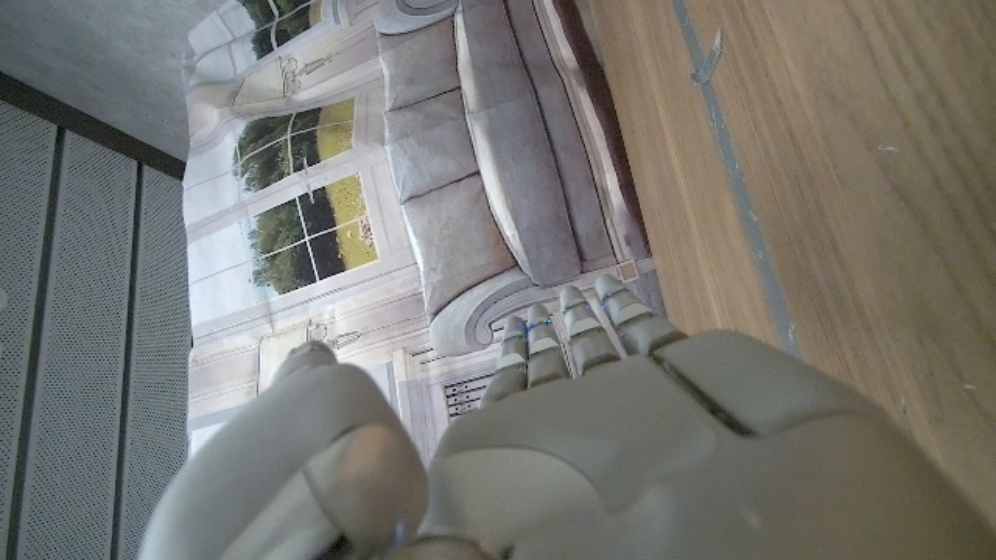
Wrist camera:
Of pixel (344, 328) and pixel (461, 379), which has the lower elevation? Pixel (461, 379).
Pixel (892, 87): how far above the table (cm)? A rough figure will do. 0 centimeters.
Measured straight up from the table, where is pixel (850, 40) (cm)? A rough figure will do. 0 centimeters.
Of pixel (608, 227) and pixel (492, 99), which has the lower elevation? Pixel (608, 227).
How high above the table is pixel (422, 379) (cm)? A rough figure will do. 37 centimeters.
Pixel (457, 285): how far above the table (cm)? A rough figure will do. 30 centimeters.
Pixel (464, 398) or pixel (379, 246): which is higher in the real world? Pixel (379, 246).
